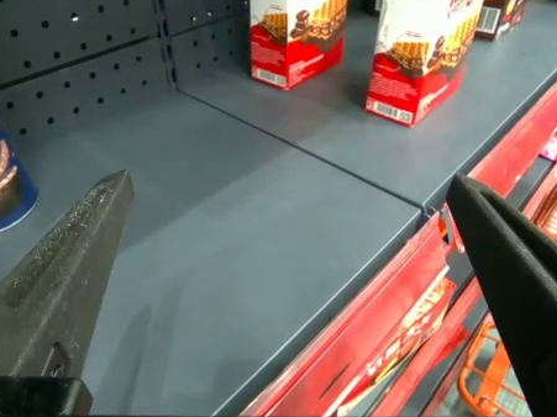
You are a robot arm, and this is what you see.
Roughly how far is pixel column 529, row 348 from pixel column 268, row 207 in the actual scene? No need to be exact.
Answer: approx. 8 inches
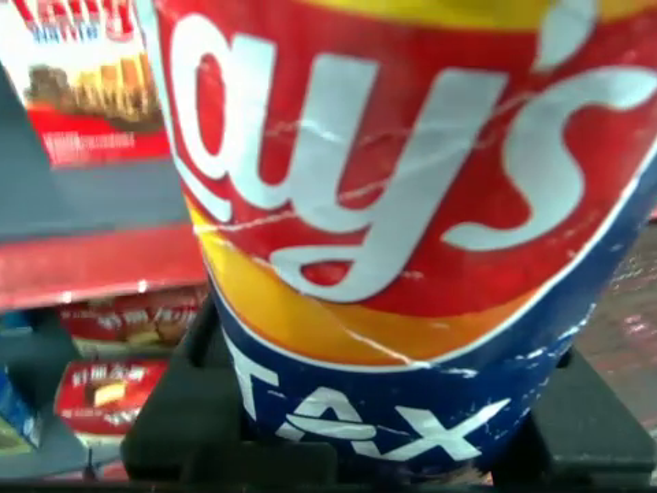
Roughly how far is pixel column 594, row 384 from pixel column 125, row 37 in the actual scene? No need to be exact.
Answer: approx. 11 inches
